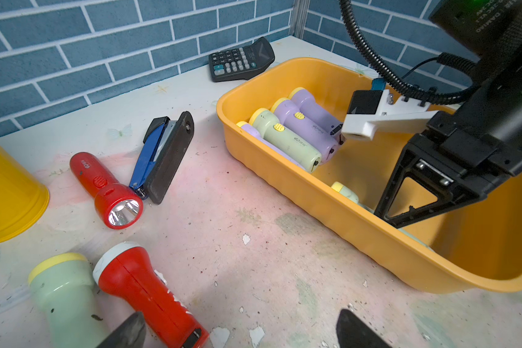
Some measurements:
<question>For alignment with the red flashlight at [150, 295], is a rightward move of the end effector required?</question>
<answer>nope</answer>
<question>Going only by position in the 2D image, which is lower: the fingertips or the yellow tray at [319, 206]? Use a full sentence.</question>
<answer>The fingertips are lower in the 2D image.</answer>
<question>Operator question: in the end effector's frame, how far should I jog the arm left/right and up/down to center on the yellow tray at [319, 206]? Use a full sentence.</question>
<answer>The in-plane displacement from the gripper axis to the yellow tray at [319, 206] amounts to 3.5 in right and 1.1 in down.</answer>
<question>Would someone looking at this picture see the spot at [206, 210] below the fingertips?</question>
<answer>Nope.</answer>
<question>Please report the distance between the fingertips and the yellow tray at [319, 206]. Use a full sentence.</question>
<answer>The gap between the jaw tips and the yellow tray at [319, 206] is about 6.6 in.</answer>
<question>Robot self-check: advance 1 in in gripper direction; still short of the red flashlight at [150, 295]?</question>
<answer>yep</answer>
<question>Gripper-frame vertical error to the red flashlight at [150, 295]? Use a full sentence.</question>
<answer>The up/down move of the end effector in its own frame that lines it up with the red flashlight at [150, 295] is 2.7 in down.</answer>
